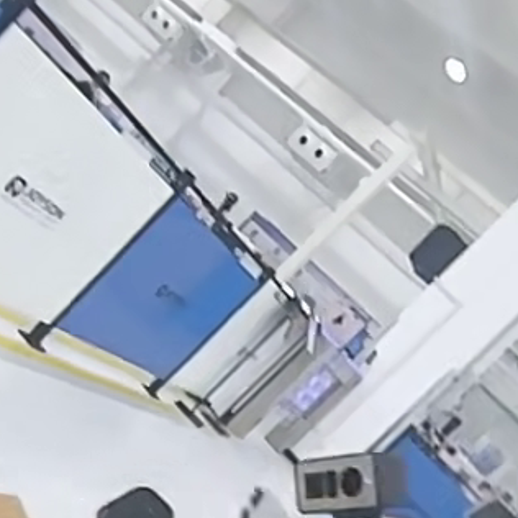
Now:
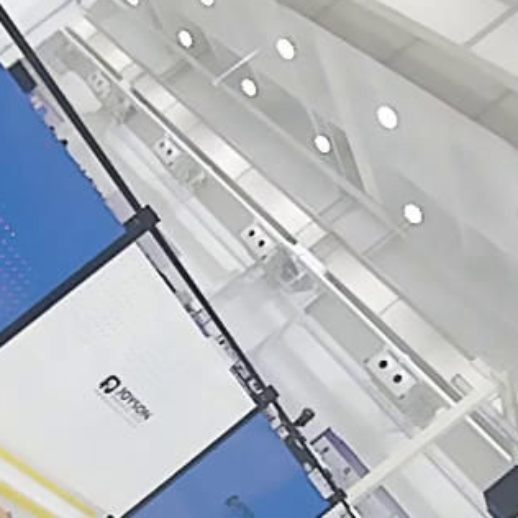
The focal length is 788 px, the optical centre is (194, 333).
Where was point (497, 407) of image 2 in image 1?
[418, 169]
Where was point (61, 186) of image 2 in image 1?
out of view
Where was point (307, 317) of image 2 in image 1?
[221, 99]
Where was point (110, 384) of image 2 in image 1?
[16, 186]
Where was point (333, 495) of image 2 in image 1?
[263, 274]
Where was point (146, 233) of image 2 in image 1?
[26, 11]
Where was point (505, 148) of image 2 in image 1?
out of view
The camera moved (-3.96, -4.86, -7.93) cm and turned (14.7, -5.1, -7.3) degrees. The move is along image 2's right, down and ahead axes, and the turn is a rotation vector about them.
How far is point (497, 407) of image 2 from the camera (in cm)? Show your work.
Match in image 1: (418, 169)
Lens distortion: small
With the camera's turn undone = (418, 169) rotated by (-14.7, 5.1, 7.3) degrees = (499, 406)
Parallax in x = 499 - 497 = 2 px, too small to triangulate
Estimated depth: about 900.0 cm
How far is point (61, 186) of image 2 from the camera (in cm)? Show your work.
Match in image 1: out of view, so can't triangulate
Estimated depth: about 260.6 cm
